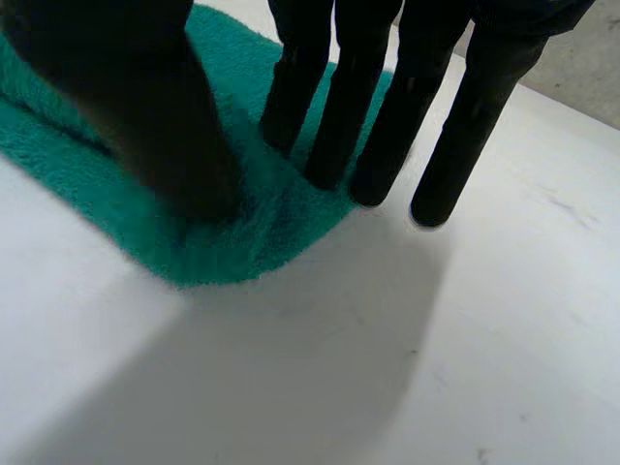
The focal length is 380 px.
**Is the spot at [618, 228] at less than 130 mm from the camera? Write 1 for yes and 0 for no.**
0

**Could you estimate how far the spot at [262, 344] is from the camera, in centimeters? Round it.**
Around 11 cm

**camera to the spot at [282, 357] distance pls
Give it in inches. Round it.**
Around 4 in

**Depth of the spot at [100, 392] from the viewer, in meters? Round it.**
Around 0.09 m

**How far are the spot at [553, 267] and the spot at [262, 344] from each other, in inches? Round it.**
Around 6 in

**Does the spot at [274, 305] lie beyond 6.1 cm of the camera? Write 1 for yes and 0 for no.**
1

